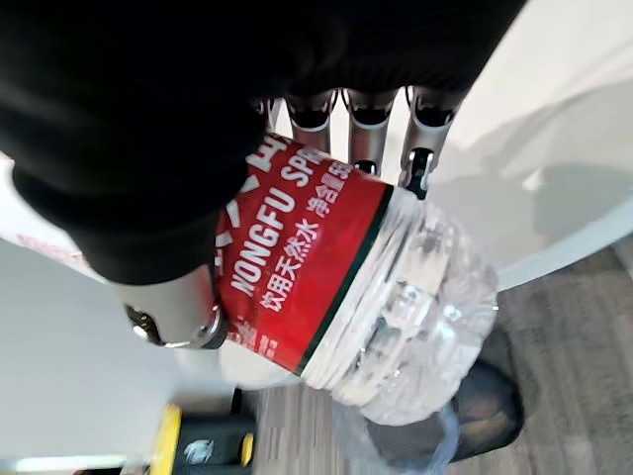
Compared with point (x=51, y=245), is point (x=494, y=386) farther from the camera? Return JSON. Answer: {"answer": true}
What's the depth of point (x=584, y=155) in this frame? Answer in centimeters. Return JSON. Answer: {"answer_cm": 15.3}
Checking: how far is point (x=572, y=398) from my camera right now? Answer in centimeters. Return JSON. Answer: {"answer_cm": 52.0}
